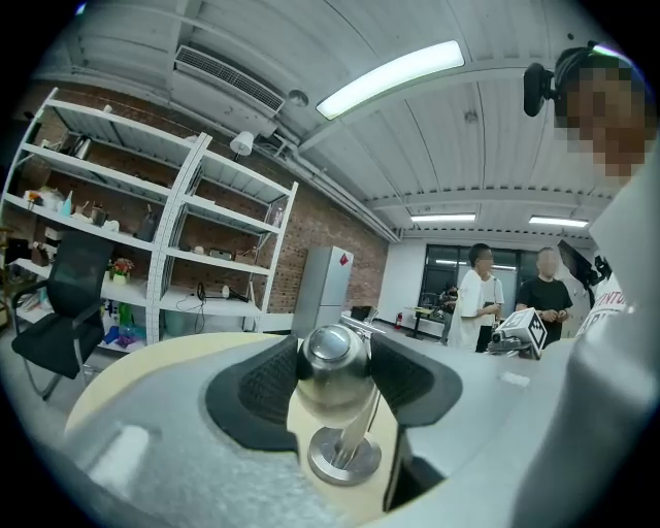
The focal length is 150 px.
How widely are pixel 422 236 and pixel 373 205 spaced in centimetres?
192.1

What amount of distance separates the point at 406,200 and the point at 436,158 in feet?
3.419

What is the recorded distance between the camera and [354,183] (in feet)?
8.738

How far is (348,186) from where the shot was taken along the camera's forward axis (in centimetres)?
281.2

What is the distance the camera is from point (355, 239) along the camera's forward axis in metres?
3.372

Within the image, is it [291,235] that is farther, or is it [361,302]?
[361,302]

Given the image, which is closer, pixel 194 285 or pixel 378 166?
pixel 194 285

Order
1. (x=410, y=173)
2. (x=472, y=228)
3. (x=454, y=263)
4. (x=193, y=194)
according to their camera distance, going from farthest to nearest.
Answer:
(x=454, y=263)
(x=472, y=228)
(x=410, y=173)
(x=193, y=194)

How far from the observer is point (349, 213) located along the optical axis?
3.156 metres

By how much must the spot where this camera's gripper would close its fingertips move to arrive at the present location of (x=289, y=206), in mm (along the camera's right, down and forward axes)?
(-417, -611, 1364)

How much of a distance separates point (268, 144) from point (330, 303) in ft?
7.662

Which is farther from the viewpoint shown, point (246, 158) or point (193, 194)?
point (246, 158)

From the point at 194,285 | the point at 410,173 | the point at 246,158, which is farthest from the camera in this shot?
the point at 410,173

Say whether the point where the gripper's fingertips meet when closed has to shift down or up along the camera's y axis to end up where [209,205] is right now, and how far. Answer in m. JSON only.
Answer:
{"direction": "up", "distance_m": 0.495}

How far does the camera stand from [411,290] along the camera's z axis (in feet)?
13.223

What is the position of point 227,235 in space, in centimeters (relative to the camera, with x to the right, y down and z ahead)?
(-119.2, -31.1, 159.7)

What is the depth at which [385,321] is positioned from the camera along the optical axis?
169.10 inches

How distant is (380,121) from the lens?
1301 mm

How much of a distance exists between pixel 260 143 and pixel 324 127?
2.764 ft

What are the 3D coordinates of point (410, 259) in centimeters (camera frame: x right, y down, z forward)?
(233.6, -8.9, 419.8)

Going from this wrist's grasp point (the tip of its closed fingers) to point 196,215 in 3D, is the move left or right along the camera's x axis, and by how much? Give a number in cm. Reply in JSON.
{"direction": "left", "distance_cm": 139.9}

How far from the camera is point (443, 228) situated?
3442 millimetres

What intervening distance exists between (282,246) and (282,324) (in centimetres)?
118.0

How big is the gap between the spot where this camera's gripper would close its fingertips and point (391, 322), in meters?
4.748

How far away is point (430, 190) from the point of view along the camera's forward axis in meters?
2.212

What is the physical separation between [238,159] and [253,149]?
258 mm

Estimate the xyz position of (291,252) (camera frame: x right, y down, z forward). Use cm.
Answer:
(-57.9, -15.4, 226.7)
